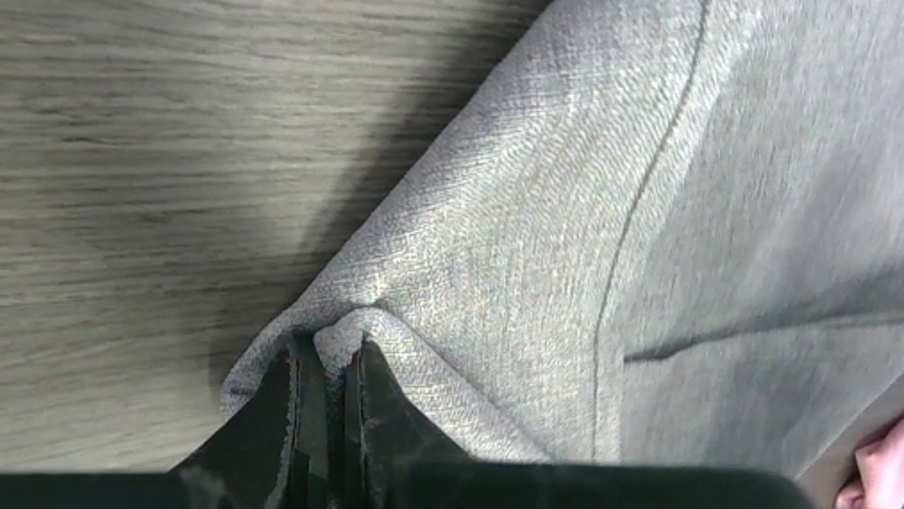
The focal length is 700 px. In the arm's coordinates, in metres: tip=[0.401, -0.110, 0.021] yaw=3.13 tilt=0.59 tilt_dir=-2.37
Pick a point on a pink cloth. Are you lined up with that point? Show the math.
Pink cloth: at (888, 459)
Spot straight below the gripper: (319, 333)
Error right in the image ≈ 0.296 m
Error up in the image ≈ -0.153 m
Image right, in the arm's axes = (cos(yaw), sin(yaw)) = (cos(3.13), sin(3.13)) = (-1.000, 0.012)
Image up, in the arm's axes = (-sin(yaw), cos(yaw)) = (-0.012, -1.000)
Move = error right × image right + error up × image up = 0.296 × (-1.000, 0.012) + (-0.153) × (-0.012, -1.000) = (-0.294, 0.157) m
Target = tip + move = (0.401, -0.110) + (-0.294, 0.157) = (0.107, 0.047) m
Length of the move = √((-0.294)² + 0.157²) = 0.333 m
Lined up (within 0.02 m)? 0.333 ≥ 0.02, so no
